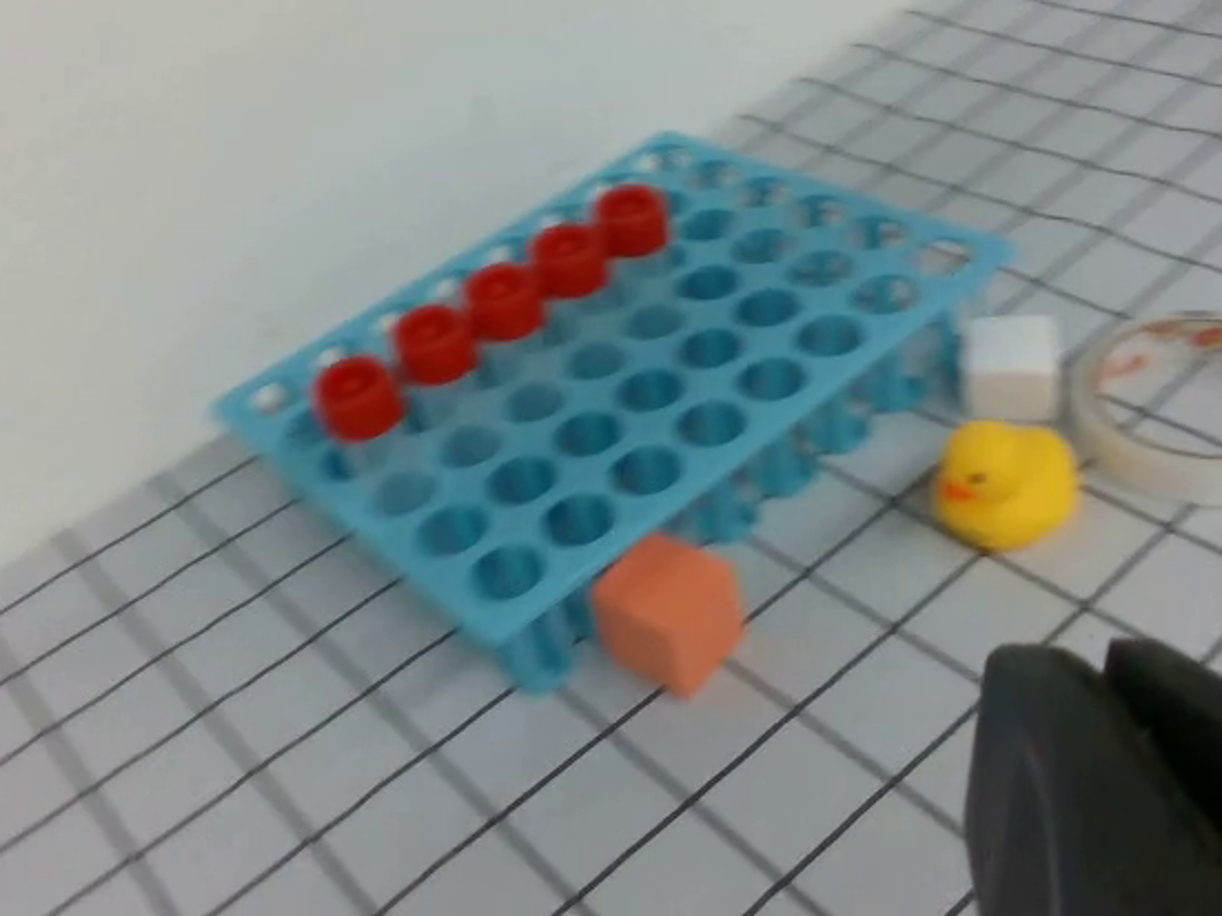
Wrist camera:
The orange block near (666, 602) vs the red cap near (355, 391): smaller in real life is the red cap.
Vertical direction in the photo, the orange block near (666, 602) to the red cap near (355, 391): up.
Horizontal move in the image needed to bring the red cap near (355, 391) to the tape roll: right.
